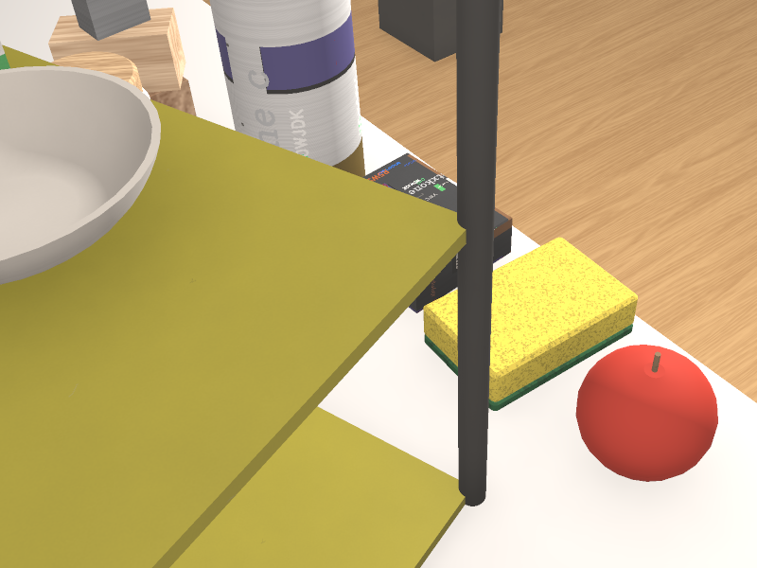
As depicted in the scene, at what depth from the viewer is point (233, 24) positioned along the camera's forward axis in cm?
48.6

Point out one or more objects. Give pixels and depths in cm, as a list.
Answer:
- sponge (538, 319): 46.2 cm

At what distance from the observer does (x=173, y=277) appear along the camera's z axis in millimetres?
300

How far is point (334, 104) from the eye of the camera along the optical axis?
1.713 ft

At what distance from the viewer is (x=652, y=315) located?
1.730 m

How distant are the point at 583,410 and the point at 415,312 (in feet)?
0.421

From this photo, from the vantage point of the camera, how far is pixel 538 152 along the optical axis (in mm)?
2128

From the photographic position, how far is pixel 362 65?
246.3 centimetres

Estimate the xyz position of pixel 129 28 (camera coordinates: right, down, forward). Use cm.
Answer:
(-15.4, -15.8, 57.5)

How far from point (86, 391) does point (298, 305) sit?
67 mm

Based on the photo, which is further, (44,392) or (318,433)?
(318,433)

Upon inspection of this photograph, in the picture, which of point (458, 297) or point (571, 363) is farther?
point (571, 363)

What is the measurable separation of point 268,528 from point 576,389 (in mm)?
166

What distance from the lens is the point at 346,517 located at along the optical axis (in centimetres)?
41.0

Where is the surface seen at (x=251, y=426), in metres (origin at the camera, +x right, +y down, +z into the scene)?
(-0.035, 0.039, 0.253)

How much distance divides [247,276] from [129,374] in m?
0.050

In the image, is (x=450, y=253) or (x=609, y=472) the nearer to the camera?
(x=450, y=253)

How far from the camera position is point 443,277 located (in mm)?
507
